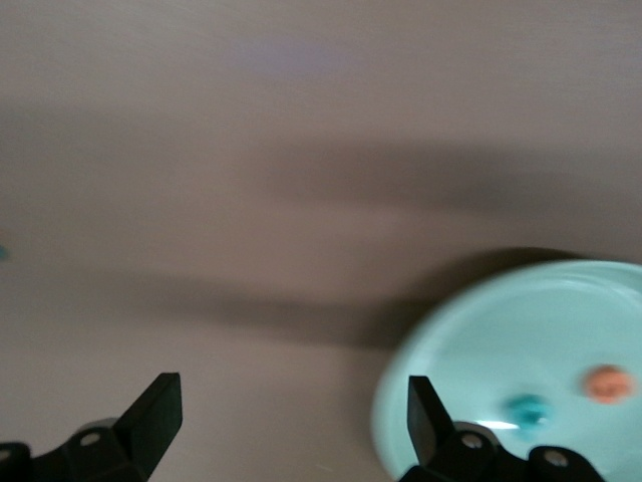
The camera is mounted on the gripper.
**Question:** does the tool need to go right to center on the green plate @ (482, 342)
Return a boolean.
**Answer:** true

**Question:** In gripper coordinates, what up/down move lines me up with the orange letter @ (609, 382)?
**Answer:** 0.035 m down

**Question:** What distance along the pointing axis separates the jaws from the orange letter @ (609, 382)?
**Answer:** approximately 0.069 m

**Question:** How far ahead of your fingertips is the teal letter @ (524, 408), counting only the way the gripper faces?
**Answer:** approximately 0.072 m

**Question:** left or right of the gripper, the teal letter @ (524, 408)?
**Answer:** right

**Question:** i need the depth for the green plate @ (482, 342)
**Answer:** approximately 0.229 m

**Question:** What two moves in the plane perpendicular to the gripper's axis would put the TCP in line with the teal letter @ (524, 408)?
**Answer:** 0.138 m right, then 0.054 m down

